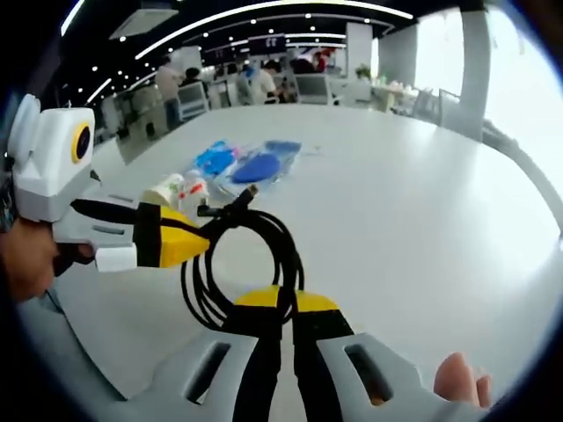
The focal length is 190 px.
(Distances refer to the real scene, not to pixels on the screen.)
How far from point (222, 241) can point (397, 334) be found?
0.844 ft

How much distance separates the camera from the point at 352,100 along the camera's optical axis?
2500mm

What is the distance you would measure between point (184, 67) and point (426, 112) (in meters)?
5.361

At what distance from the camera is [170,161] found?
48.6 cm

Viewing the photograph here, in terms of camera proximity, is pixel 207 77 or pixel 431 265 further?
pixel 207 77

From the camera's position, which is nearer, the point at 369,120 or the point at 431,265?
the point at 431,265

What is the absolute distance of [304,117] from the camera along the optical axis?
68.4 cm

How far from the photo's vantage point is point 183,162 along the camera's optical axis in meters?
0.465

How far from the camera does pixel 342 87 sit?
2.321 m

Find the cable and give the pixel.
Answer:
(264, 256)

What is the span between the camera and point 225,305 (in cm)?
13.1

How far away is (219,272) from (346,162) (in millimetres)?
340

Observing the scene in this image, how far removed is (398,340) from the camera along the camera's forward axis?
5.24 inches

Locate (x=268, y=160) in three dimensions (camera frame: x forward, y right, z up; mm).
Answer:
(393, -36, 100)

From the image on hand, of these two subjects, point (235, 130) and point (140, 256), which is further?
point (235, 130)

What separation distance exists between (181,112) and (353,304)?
3088 mm

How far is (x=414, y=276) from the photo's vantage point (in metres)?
0.187

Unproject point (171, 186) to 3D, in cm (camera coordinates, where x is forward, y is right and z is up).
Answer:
(28.1, -19.6, 3.5)
